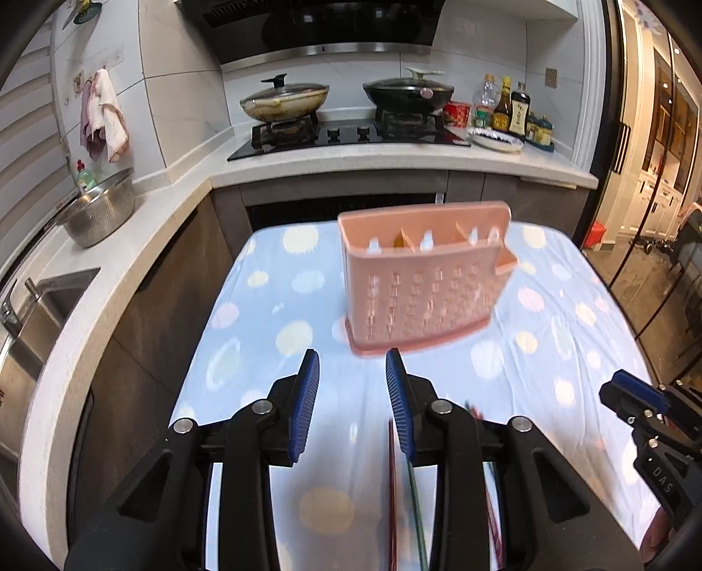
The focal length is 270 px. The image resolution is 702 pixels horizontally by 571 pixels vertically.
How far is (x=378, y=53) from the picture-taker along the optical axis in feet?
2.73

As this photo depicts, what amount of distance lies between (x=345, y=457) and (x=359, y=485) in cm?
3.1

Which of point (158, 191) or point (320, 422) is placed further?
point (158, 191)

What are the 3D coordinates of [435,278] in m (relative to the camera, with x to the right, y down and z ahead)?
(0.071, -0.006, 0.221)

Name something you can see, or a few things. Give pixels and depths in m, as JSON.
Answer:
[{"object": "dotted tablecloth", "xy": [549, 316], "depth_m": 0.316}, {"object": "counter", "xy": [131, 246], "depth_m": 0.404}]

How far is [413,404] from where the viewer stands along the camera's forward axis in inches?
3.16

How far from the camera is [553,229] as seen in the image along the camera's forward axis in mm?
799

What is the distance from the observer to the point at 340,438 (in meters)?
0.23

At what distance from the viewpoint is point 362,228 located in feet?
0.81

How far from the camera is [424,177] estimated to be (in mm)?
687

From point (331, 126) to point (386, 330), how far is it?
3.009ft

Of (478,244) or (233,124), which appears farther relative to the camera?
(233,124)

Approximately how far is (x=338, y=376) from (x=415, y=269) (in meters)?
0.14

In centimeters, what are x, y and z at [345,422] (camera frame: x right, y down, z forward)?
(-0.5, 13.4, 24.1)

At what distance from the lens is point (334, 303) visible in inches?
13.97

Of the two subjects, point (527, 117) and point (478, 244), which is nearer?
point (478, 244)

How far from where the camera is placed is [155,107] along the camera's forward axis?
1.584 feet

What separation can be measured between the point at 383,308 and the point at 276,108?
2.499ft
